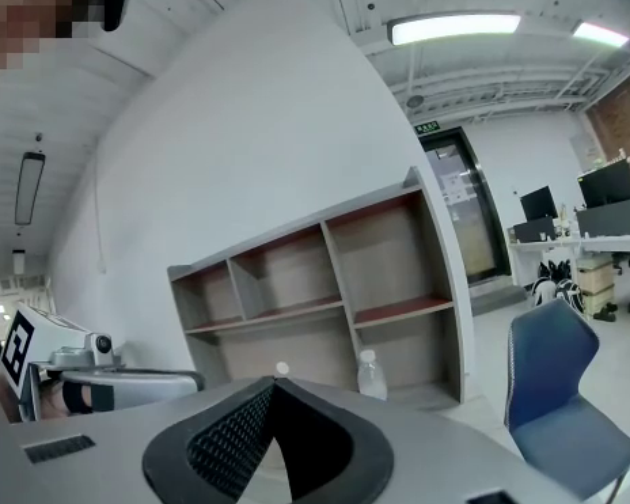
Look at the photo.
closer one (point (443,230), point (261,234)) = Point (443,230)
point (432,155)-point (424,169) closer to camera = Point (424,169)
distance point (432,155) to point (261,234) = 3.27 m
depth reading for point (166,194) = 0.81 m
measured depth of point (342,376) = 0.61 m
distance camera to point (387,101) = 0.59 m
